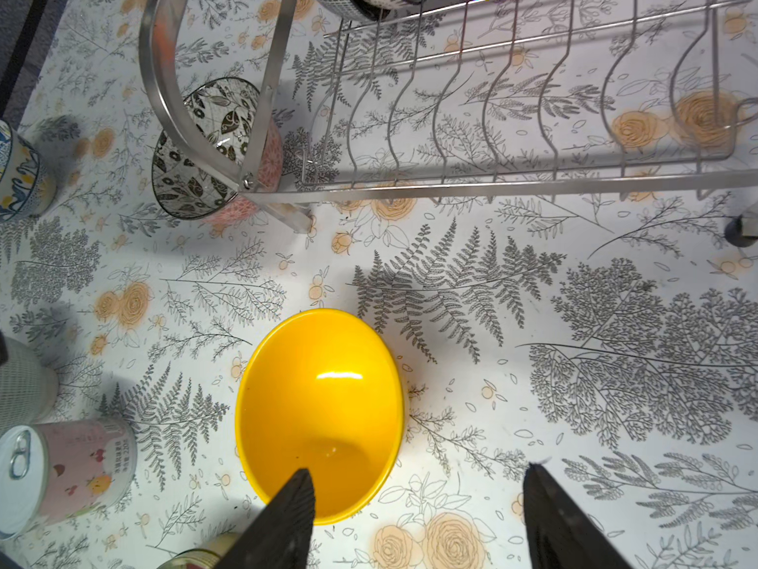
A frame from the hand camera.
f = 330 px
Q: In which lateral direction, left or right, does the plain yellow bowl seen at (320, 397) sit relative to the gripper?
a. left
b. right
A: a
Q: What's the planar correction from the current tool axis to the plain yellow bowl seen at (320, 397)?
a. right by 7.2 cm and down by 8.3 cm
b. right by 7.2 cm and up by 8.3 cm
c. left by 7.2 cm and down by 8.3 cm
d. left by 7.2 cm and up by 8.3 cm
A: c
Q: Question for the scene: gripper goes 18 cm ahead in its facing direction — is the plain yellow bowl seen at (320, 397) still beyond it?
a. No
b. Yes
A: a
